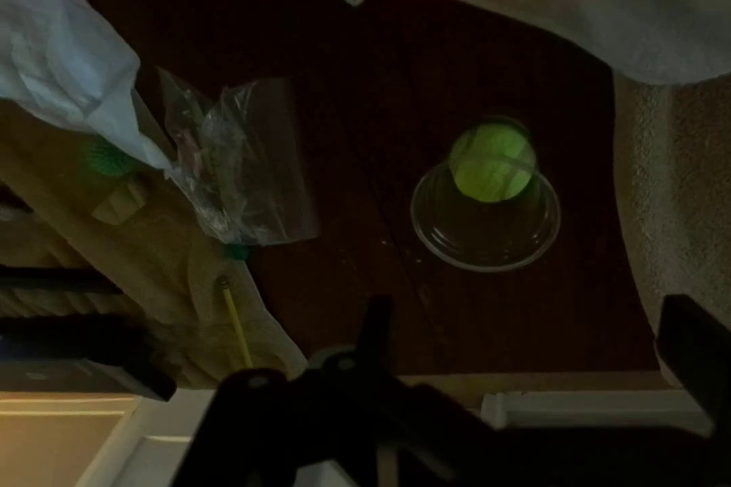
For the yellow-green ball, the width is 5.9 cm.
Along the camera's viewing axis, the pencil is 59.9 cm out.
The real-world distance between the pencil at pixel column 236, row 325 and the yellow-green ball at pixel column 493, row 164 is approximately 41.2 cm.
The depth of the yellow-green ball is 33.7 cm.
